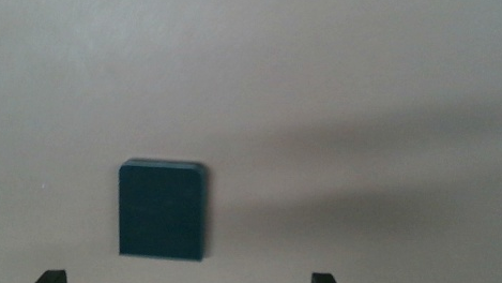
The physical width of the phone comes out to 3.0 inches.
